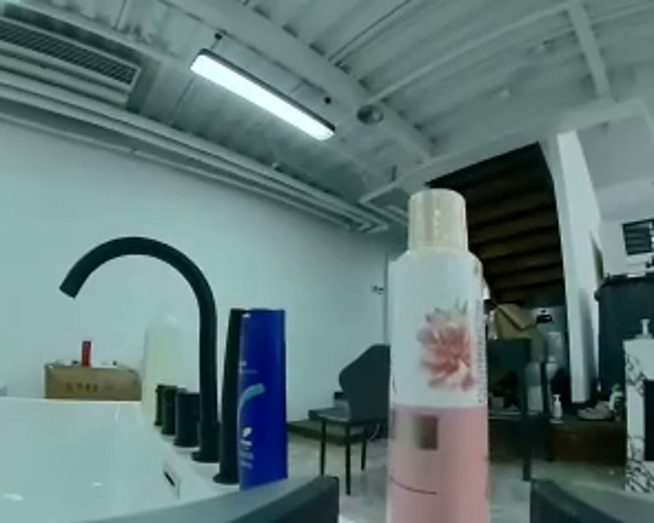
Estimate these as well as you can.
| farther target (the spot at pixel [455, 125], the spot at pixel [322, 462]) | the spot at pixel [455, 125] |
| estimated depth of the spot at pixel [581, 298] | 6.8 feet |
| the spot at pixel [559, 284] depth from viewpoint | 11.2 feet |
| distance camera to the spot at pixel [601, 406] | 5.2 feet |
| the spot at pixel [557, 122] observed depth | 7.5 feet |
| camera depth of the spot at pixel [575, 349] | 6.3 feet |
